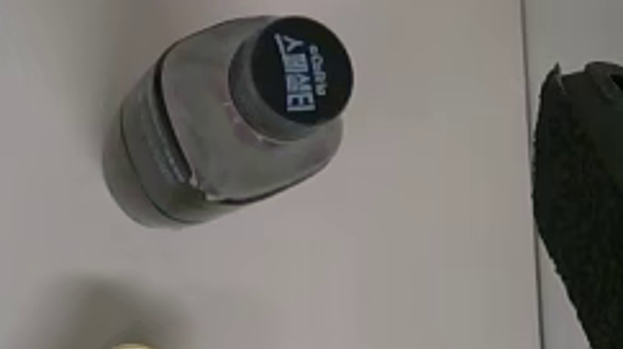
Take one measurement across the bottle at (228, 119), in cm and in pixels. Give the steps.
True size ≈ 6.5 cm
Endpoints: (195, 33), (258, 198)
Apparent size = √((258 - 195)² + (198 - 33)²) = 177 px
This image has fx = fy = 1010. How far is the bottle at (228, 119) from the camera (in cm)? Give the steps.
Distance from the camera = focal length × true size / apparent size = 1010 × 6.5 / 177 = 37.1 cm
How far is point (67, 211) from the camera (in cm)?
45.9
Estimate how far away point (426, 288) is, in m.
0.51
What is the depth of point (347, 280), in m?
0.50
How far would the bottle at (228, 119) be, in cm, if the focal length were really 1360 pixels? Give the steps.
Distance from the camera = focal length × true size / apparent size = 1360 × 6.5 / 177 = 49.9 cm
